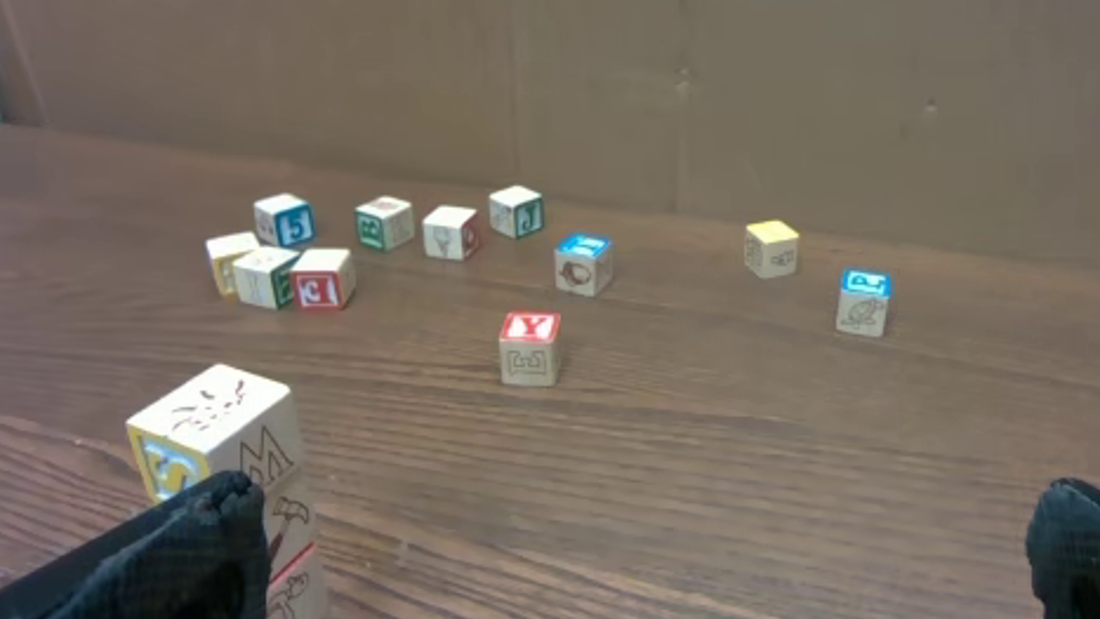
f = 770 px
### After rotating the picture half a turn, is the pale cube seen at (582, 257) on the left or right of the cream cube seen at (220, 424)?
left

### If this photo were rotated 180 degrees, which side of the pale cube seen at (582, 257) would the cream cube seen at (220, 424) be on: right or left?
right

### If you crop this photo from the top edge downward, is the pale cube seen at (582, 257) the last of the two to be cut away, compared with the cream cube seen at (220, 424)?
no

### Sorting items by how far they are from the camera, farthest first, does the cream cube seen at (220, 424) come after the pale cube seen at (582, 257)?
yes

